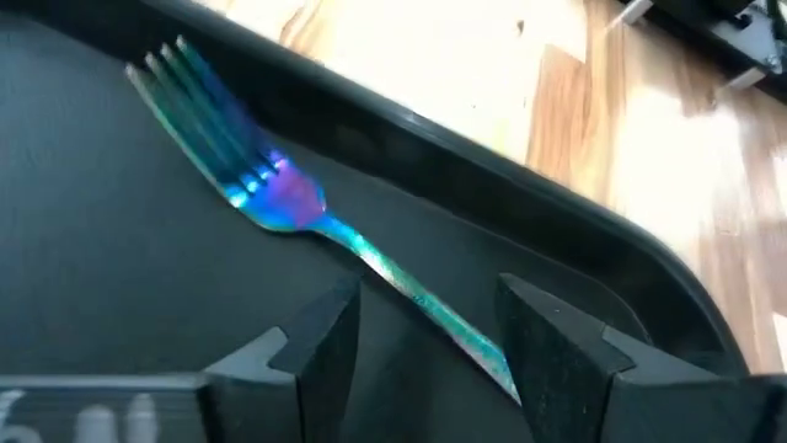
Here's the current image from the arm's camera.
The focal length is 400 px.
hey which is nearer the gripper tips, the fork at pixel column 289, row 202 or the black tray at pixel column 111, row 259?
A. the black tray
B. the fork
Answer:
B.
